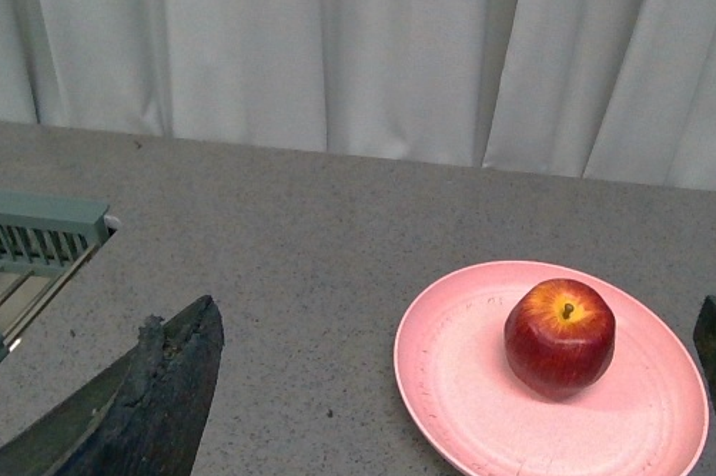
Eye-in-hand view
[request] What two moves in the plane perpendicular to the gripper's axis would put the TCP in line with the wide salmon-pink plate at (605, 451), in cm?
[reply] Right: 13.2 cm, down: 27.1 cm
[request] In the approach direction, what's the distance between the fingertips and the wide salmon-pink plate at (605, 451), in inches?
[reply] 6.9 in
